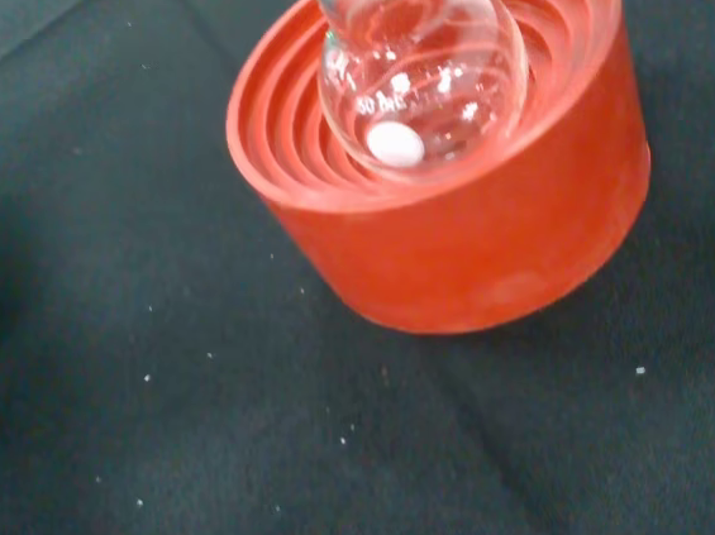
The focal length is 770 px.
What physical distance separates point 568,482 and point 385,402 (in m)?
0.05

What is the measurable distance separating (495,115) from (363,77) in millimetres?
29

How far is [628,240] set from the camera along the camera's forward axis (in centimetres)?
18.4

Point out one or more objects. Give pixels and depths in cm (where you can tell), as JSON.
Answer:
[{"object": "red ribbed ring stand", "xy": [489, 230]}, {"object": "small clear round-bottom flask", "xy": [419, 62]}, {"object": "small white pellet", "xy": [394, 143], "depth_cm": 16.7}]

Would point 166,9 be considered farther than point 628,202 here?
Yes

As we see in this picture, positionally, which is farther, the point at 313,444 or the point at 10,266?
the point at 10,266

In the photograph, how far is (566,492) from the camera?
0.511 ft

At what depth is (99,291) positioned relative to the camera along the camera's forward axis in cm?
25.0

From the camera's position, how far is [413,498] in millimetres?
168

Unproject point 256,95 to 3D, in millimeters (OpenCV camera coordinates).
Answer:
(-26, -44, 197)

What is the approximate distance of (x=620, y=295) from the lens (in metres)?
0.18

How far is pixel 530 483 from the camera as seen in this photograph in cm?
16.0

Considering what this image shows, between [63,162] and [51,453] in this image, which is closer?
[51,453]

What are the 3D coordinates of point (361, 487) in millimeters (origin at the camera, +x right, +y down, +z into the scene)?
(1, 49, 174)

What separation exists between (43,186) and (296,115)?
14.7cm

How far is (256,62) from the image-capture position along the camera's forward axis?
19.9cm

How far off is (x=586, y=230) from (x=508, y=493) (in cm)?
6.0

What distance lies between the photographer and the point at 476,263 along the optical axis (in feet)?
0.55
